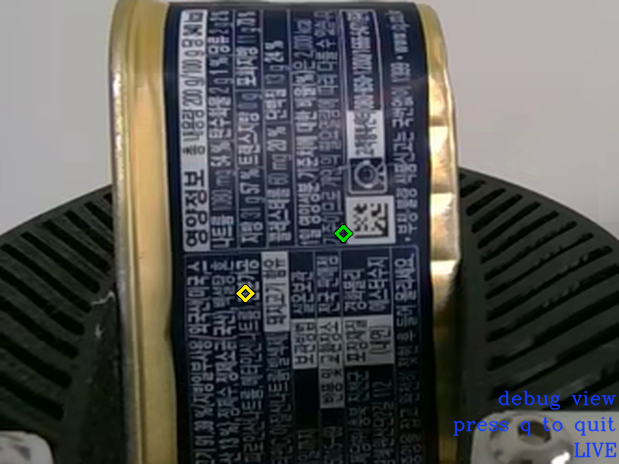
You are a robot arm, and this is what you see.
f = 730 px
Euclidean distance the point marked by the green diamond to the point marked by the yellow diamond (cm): 1.6
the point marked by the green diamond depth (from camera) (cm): 10.0
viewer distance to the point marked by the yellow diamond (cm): 10.1
